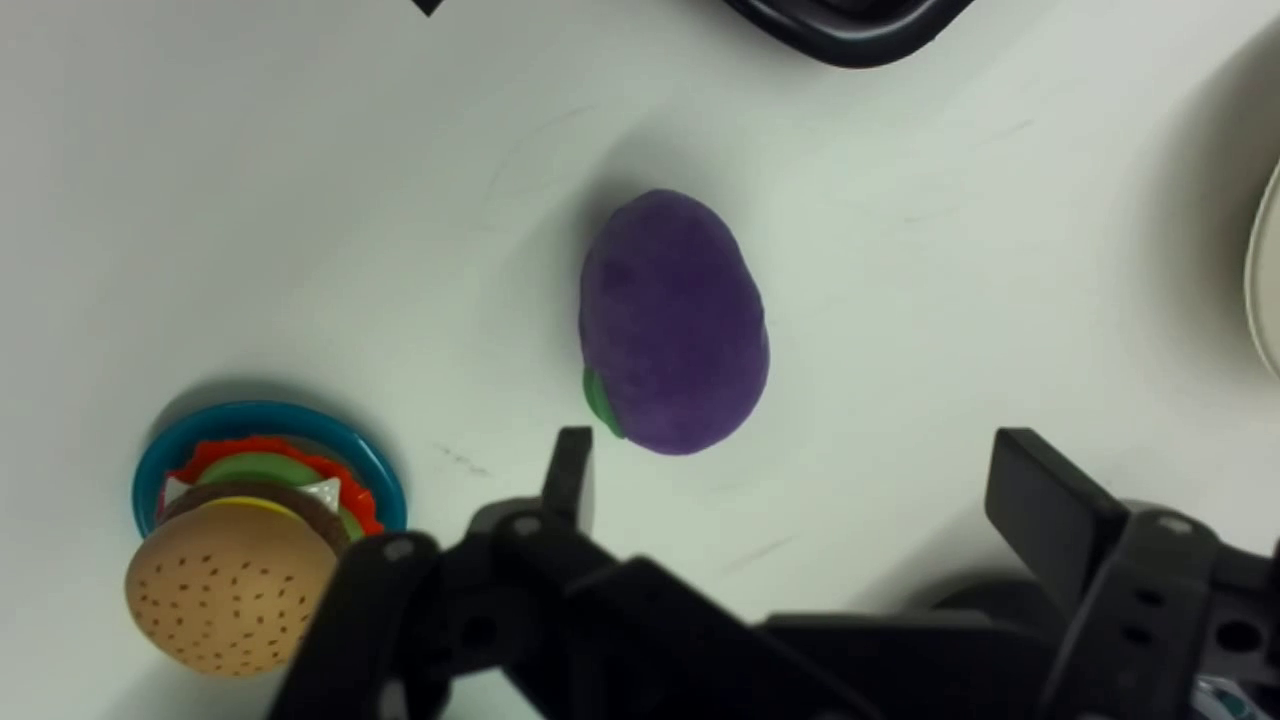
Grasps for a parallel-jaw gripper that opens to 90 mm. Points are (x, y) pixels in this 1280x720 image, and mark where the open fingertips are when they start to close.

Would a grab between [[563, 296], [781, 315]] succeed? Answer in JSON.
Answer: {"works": true}

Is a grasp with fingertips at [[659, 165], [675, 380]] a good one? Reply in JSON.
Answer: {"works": false, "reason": "finger_hits_object"}

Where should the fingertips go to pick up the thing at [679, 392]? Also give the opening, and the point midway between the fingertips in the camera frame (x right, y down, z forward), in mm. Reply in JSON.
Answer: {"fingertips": [[549, 320], [791, 312]], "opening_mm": 81, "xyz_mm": [9, -16, 242]}

